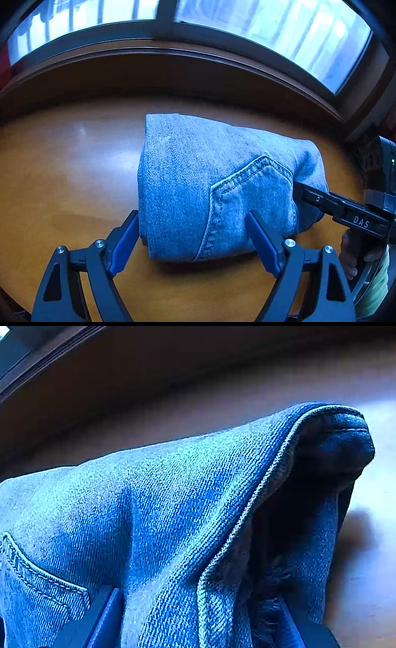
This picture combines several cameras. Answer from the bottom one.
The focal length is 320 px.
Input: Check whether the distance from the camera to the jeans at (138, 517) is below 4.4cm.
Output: No.
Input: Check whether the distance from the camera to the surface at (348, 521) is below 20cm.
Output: Yes.
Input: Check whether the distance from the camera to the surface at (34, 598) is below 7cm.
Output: No.
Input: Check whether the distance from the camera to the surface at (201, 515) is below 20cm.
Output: Yes.
